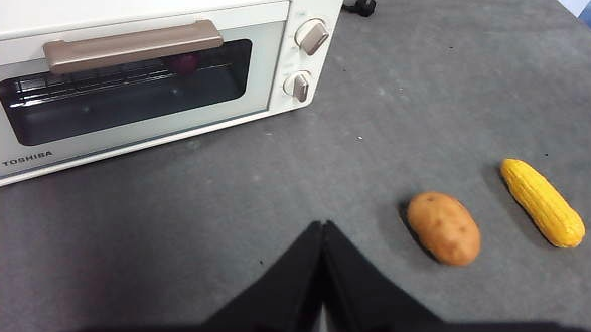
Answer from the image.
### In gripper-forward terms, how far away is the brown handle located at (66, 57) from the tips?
about 24.0 cm

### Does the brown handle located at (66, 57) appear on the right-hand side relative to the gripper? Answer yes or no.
no

